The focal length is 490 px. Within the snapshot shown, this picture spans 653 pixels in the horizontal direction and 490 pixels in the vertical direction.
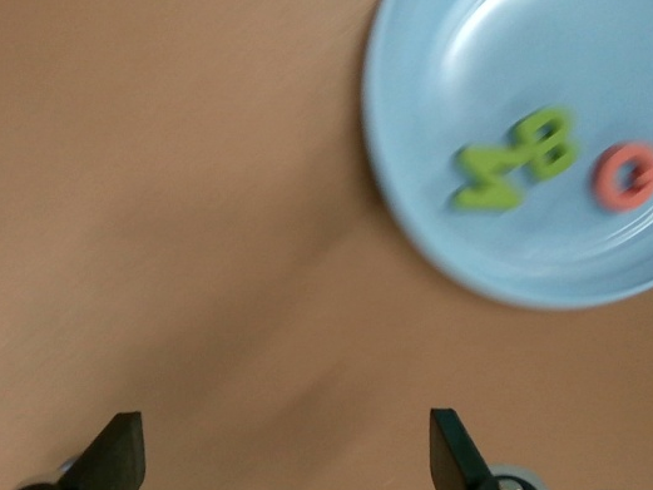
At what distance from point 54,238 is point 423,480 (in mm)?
238

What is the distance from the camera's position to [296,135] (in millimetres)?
230

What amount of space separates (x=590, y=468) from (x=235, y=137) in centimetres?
27.6

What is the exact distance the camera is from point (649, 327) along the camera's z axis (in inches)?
10.56

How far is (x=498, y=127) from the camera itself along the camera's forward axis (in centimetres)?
23.1

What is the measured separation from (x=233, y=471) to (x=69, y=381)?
0.101 metres

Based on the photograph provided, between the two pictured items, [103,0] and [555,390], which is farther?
[555,390]

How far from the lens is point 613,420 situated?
0.919 feet

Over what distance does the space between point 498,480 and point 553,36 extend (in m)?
0.200

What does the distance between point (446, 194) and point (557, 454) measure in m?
0.173

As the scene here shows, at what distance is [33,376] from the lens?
0.247 m

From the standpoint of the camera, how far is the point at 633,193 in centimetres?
23.7

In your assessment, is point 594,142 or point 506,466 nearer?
point 594,142

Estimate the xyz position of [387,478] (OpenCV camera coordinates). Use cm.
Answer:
(3.5, 13.3, 27.7)

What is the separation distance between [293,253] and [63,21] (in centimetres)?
14.8

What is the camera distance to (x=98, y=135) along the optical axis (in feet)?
0.733

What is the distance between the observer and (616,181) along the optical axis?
237 millimetres

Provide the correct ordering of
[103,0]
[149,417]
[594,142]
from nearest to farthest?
1. [103,0]
2. [594,142]
3. [149,417]

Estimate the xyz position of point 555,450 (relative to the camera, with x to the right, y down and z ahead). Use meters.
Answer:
(0.133, 0.119, 0.282)

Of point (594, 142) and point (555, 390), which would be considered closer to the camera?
point (594, 142)

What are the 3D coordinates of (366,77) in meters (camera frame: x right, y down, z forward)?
(0.019, -0.079, 0.227)

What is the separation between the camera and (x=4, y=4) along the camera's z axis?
0.208m

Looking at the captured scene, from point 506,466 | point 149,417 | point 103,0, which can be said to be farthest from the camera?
point 506,466
